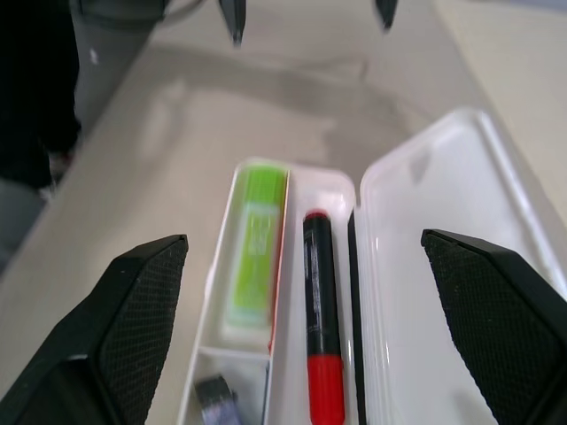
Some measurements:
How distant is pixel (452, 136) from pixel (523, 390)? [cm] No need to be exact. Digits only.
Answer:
16
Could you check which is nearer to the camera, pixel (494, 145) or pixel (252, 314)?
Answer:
pixel (494, 145)
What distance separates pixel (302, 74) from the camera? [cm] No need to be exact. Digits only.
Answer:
37
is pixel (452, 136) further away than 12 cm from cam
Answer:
yes
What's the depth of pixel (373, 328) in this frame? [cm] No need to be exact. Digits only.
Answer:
20
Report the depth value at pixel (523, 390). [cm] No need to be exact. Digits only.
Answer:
6
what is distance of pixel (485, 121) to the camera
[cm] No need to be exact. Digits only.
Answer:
18
